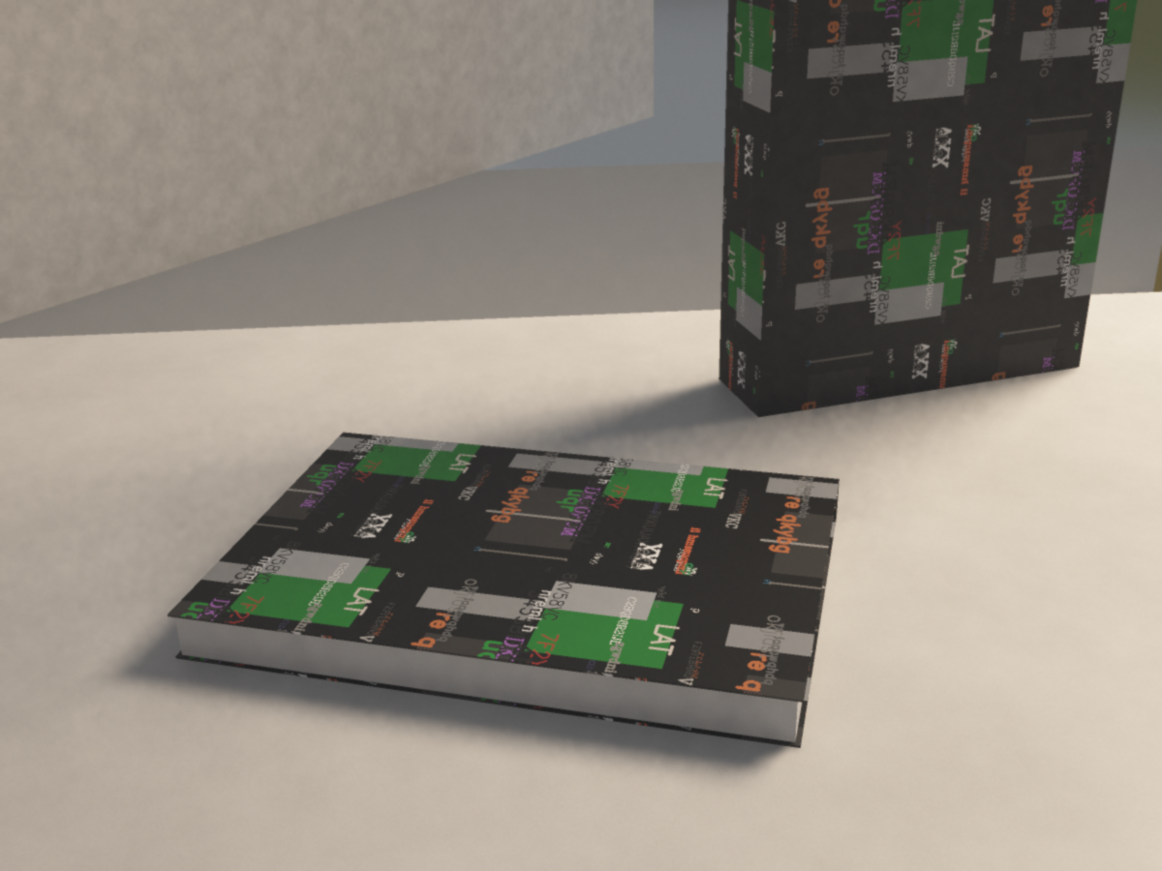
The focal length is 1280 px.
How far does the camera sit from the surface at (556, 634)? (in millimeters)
461 millimetres

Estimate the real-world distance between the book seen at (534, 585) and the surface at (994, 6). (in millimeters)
359 millimetres

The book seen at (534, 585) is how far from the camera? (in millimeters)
491 millimetres

